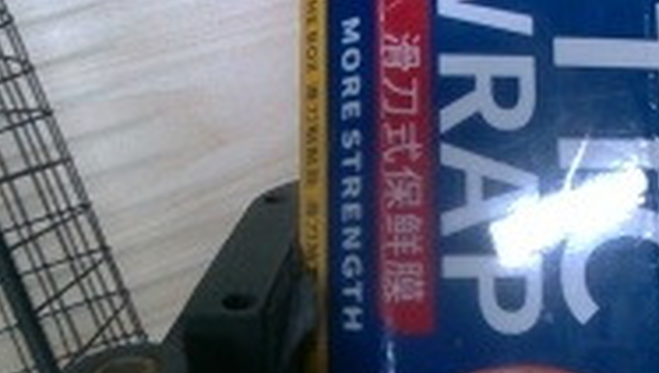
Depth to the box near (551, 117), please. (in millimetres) 78 millimetres
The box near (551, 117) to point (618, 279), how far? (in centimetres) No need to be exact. 2 centimetres
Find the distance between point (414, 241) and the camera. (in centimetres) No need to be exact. 8 centimetres
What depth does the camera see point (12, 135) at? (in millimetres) 258 millimetres
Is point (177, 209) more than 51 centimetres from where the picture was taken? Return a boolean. false
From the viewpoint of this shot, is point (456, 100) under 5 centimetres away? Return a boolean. false
